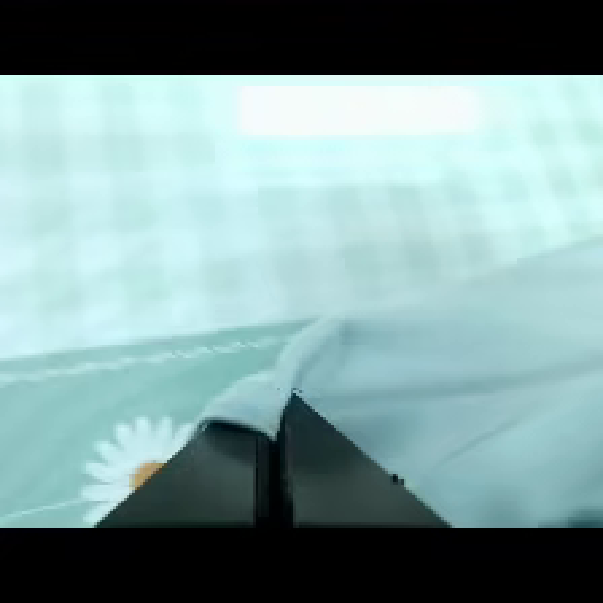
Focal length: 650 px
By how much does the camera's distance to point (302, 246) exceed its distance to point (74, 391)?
4.9 inches
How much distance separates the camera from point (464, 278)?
28.7 inches
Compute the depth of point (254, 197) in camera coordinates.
27.2 inches
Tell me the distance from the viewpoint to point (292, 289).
26.0 inches
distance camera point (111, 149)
26.2 inches
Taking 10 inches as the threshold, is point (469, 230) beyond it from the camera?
yes
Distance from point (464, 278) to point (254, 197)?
9.9 inches
